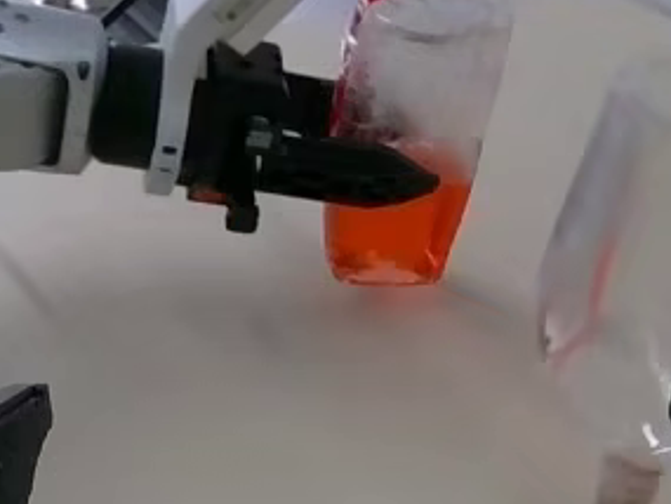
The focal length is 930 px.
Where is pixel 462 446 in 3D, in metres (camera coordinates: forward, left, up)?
(0.355, -0.048, -0.075)

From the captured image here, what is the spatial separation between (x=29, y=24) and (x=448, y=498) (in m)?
0.235

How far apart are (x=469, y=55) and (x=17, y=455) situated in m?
0.313

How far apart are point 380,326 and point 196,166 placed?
0.366ft

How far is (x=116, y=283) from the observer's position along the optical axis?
0.436m

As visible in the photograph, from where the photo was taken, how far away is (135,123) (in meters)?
0.363

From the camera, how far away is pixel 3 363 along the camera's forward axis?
0.377m

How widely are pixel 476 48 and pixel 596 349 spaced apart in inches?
7.47

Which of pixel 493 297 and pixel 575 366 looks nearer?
pixel 575 366

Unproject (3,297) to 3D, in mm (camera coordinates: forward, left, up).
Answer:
(419, 154, -21)

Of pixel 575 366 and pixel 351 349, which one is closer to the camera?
pixel 575 366

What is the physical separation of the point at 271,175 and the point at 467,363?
0.116 metres

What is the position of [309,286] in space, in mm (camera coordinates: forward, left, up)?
(445, 13, -17)

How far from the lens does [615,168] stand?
0.202 m

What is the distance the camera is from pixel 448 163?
0.401m

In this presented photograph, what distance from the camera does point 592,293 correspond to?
8.28 inches

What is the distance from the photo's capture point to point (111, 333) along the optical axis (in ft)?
1.315

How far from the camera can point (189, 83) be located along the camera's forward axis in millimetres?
356

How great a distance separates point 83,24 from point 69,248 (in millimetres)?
138

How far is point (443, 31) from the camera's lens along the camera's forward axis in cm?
36.6
